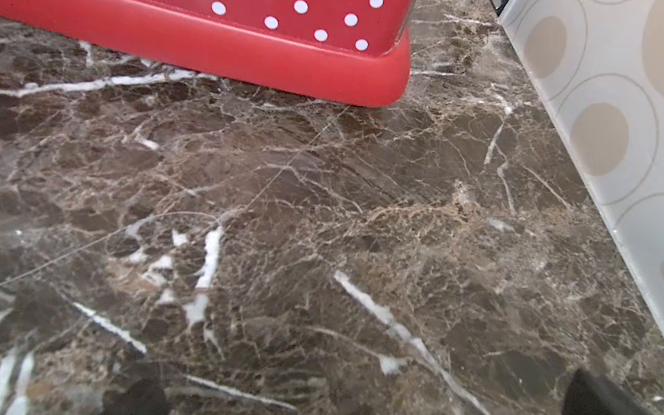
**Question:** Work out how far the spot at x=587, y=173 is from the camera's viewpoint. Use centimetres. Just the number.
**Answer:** 34.1

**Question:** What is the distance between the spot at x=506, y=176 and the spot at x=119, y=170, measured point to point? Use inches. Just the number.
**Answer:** 8.3

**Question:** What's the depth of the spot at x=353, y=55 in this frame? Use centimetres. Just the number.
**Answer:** 20.6

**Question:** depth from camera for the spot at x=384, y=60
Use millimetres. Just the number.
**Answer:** 212

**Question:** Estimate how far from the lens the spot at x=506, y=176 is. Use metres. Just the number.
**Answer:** 0.250

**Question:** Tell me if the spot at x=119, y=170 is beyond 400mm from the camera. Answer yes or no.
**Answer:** no

